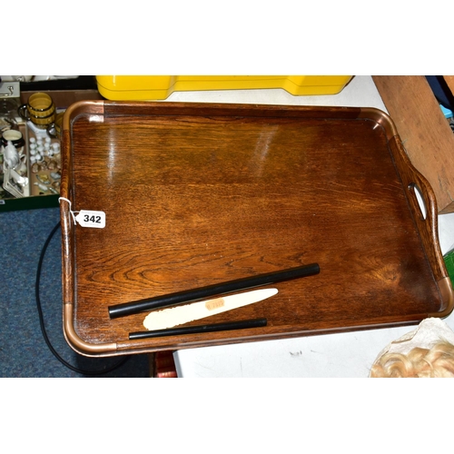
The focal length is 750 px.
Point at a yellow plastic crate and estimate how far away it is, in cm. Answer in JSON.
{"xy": [212, 83], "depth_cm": 126.8}
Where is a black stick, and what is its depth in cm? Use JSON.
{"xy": [212, 291], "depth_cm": 108.0}
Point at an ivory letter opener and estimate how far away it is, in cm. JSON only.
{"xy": [203, 309], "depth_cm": 108.6}
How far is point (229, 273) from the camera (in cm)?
111.8
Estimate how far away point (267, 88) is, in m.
1.315
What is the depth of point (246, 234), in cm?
115.2
